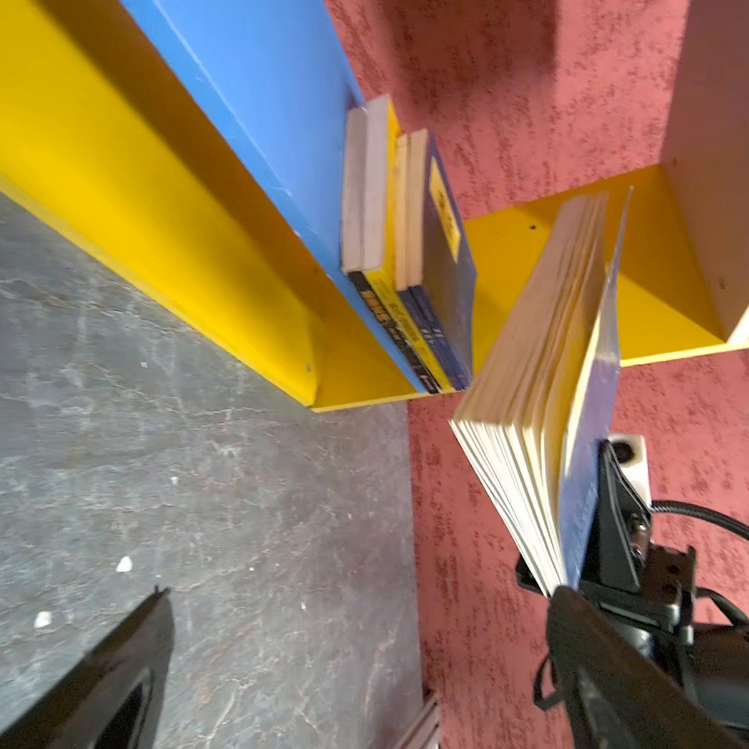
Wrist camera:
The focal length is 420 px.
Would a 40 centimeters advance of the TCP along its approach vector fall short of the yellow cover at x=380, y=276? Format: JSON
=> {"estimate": false}
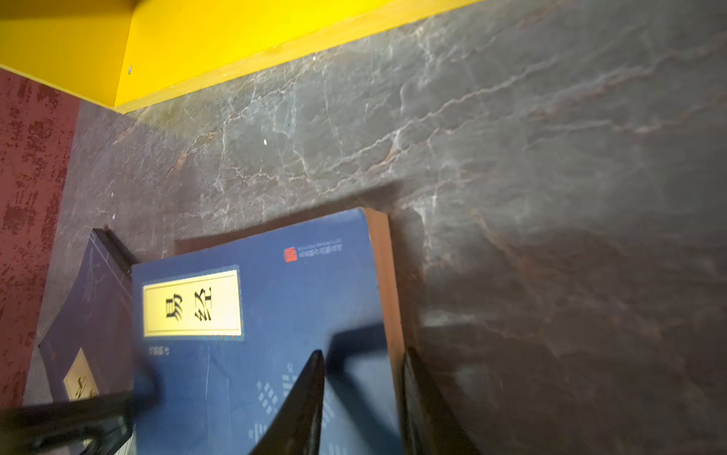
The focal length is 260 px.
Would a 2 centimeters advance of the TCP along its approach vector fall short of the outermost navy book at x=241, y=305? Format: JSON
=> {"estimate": true}
